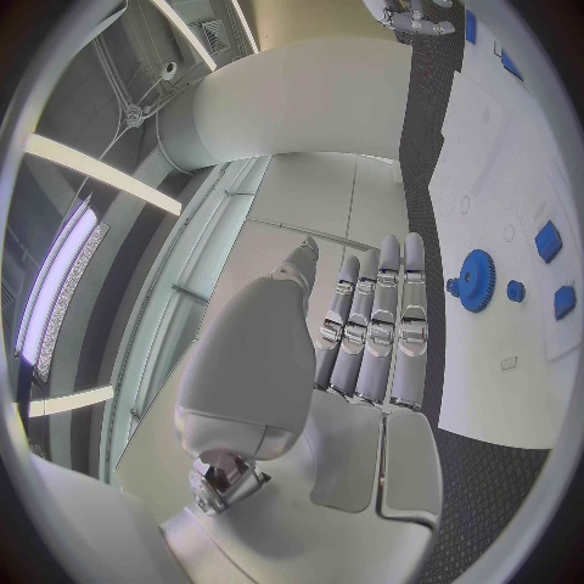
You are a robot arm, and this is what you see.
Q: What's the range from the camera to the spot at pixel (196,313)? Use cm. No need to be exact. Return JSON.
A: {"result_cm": 167}
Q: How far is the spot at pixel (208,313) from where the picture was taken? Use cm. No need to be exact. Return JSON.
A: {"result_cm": 121}
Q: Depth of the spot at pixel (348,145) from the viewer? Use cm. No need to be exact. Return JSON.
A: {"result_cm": 103}
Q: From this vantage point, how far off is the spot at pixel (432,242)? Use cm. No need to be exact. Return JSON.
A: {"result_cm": 28}
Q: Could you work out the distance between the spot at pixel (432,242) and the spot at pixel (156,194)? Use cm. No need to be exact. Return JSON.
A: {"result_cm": 166}
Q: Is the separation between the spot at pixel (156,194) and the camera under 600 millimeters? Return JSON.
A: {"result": false}
